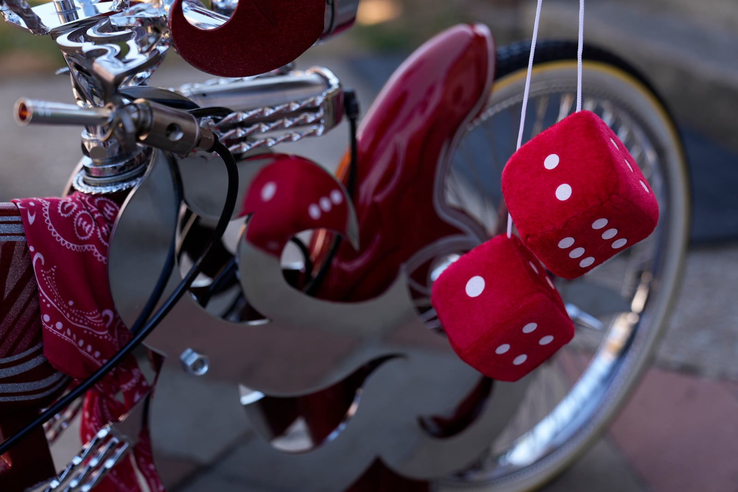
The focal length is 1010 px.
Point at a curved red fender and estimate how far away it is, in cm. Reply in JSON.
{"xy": [413, 162], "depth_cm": 79.2}
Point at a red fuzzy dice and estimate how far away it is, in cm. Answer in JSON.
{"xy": [577, 195], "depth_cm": 56.7}
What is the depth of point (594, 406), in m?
1.06
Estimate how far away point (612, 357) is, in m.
1.08
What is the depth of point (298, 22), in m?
0.59
